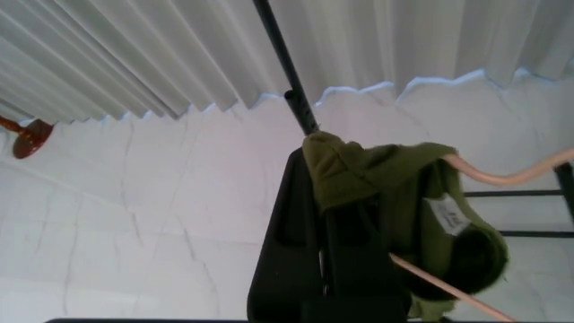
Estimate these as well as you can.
- distance camera to pixel (151, 161): 5.7 ft
- pixel (70, 183) depth (from camera): 6.1 ft
- closer to camera (pixel (529, 131) vs pixel (172, 79)): Pixel (529, 131)
- depth diff pixel (125, 144) - pixel (336, 106): 1.3 ft
- pixel (217, 187) distance from viewpoint: 4.9 ft
- 3D dist pixel (70, 183) to pixel (151, 161): 2.0 ft
- true distance pixel (336, 106) to pixel (172, 79): 2.9 ft
